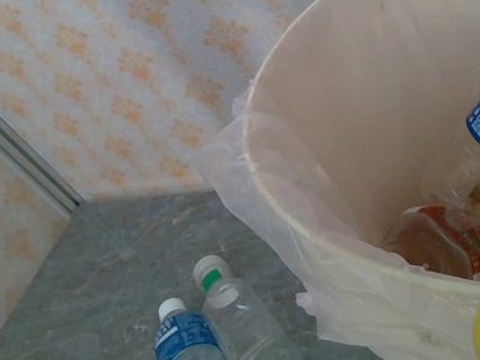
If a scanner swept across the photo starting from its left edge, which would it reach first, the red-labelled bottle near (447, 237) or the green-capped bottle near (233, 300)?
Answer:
the green-capped bottle
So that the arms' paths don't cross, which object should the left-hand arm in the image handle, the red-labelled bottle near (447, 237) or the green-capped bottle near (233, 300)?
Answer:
the green-capped bottle
